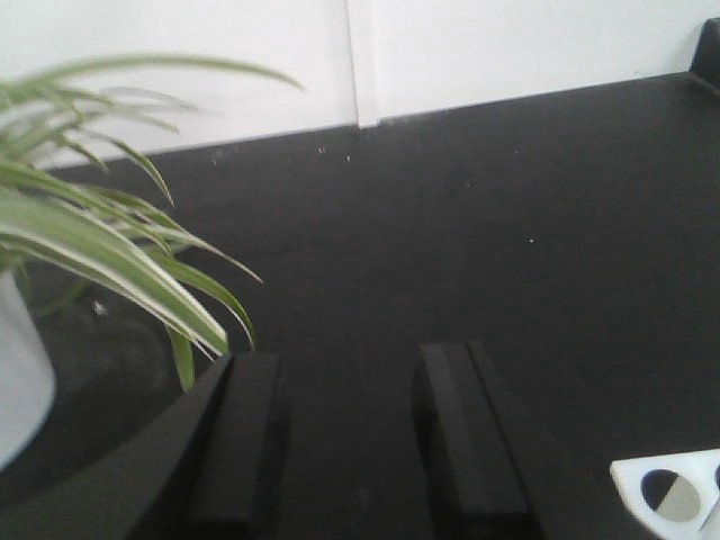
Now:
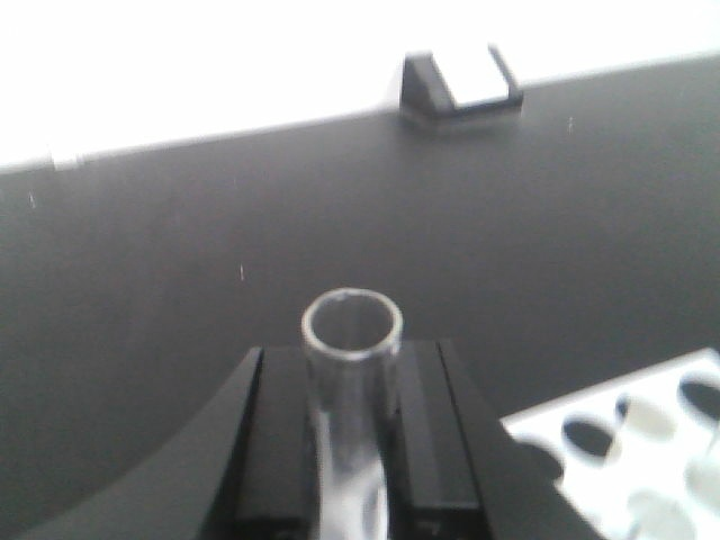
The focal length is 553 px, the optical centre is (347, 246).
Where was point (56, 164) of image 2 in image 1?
[361, 128]
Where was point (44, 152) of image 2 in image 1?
[352, 117]
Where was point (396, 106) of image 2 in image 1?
[686, 72]
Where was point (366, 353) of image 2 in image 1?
out of view
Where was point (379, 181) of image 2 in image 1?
[669, 158]
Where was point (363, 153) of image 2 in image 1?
[650, 126]
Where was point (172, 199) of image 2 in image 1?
[461, 165]
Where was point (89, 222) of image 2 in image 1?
[395, 181]
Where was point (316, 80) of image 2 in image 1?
[603, 46]
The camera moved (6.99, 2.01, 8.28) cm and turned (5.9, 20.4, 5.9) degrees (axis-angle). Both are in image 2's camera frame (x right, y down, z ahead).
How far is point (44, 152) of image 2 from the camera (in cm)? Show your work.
In image 1: (352, 117)
Lens distortion: small
Without the rotation = (352, 117) rotated by (-5.9, -20.4, -5.9) degrees = (138, 181)
Disparity in x = 138 - 44 = 94 px
Pixels from centre = 138 - 347 = -209 px
Depth = (focal length × move right - pixels from centre × move ahead) / disparity = (553 × 6.99 - (-209) × 8.28) / 94 = (3865.47 - (-1730.52)) / 94 = 5595.99 / 94 = 59.5 cm
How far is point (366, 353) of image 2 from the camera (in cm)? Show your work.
In image 1: out of view, so can't triangulate
Depth ≈ 9.0 cm
